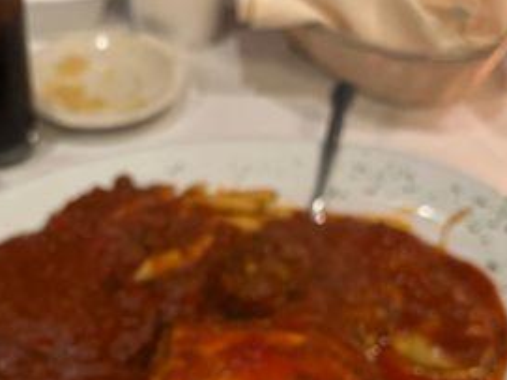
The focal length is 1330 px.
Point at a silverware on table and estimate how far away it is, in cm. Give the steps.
Pixel: (330, 148)
Opposite edges: (315, 223), (345, 81)
Span in pixels = √((345 − 315)² + (223 − 81)²) = 145 px
Actual span ≈ 8.2 cm
Depth = focal length × actual span ÷ span in pixels = 1330 × 8.2 ÷ 145 = 75.2 cm
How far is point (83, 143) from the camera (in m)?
0.783
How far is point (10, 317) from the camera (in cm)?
61.9
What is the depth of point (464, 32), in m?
0.767
